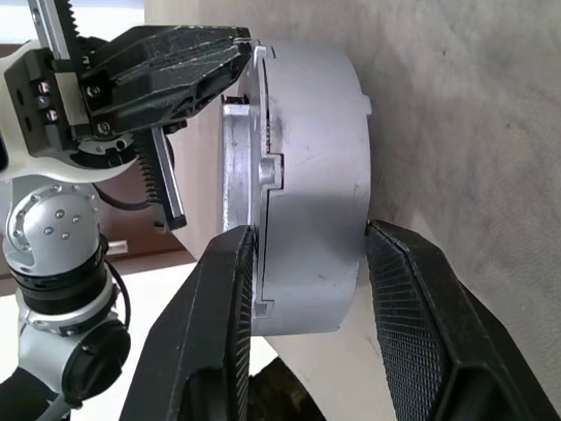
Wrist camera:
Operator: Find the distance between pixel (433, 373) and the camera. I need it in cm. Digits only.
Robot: 6.3
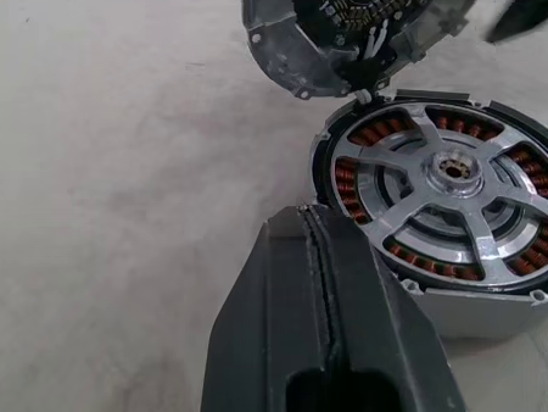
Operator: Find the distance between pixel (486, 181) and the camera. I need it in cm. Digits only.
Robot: 15.6
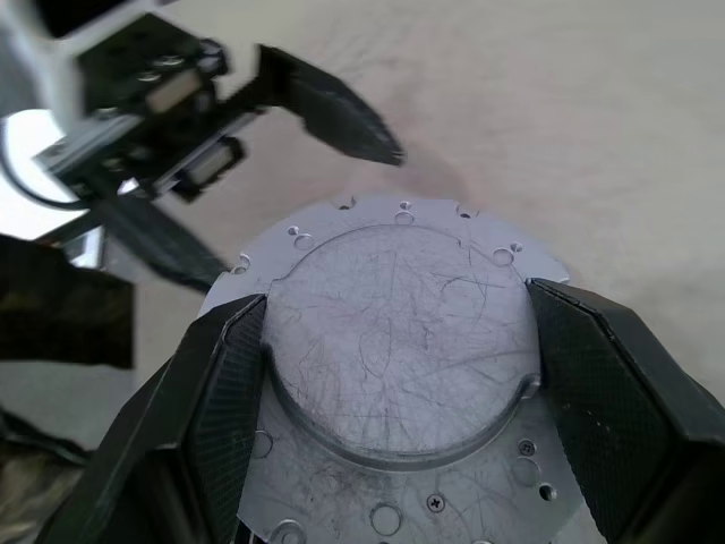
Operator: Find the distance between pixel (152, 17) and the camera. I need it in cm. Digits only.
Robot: 15.5
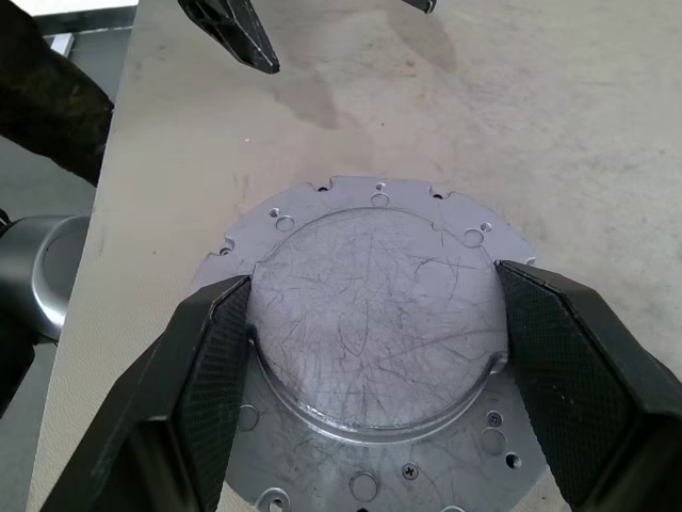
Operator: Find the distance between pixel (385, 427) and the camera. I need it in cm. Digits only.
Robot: 8.0
